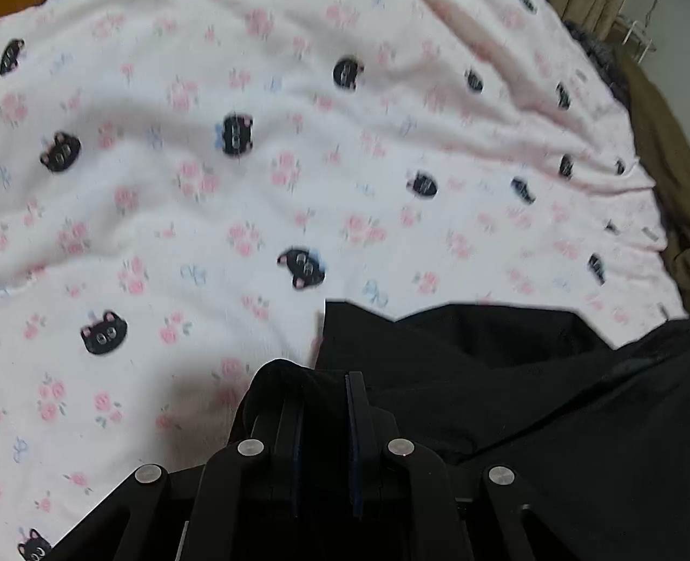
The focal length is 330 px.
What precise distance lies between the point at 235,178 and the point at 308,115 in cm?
8.4

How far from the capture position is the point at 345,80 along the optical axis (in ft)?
0.844

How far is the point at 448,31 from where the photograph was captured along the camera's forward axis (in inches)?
9.81

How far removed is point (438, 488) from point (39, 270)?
0.264m

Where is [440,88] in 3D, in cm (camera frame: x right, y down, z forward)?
(9.6, -18.9, 28.0)

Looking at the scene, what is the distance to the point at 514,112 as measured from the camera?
0.990 ft

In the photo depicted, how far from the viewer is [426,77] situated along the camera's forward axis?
272mm

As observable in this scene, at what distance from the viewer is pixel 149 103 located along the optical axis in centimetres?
18.1

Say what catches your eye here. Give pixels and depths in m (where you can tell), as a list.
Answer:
- black garment (562, 421)
- pink bedsheet (210, 177): 0.215 m

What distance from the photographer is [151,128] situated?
188 millimetres

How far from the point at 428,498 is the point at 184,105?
0.256 m

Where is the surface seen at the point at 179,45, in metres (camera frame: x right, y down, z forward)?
(-0.117, -0.177, 0.178)

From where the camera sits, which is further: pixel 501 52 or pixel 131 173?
pixel 501 52

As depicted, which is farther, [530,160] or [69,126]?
[530,160]

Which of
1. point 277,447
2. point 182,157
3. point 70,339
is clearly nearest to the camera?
point 277,447

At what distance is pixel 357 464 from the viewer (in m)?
0.071

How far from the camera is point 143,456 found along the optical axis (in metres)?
0.127

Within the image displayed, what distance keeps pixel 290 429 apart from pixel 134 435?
0.110m
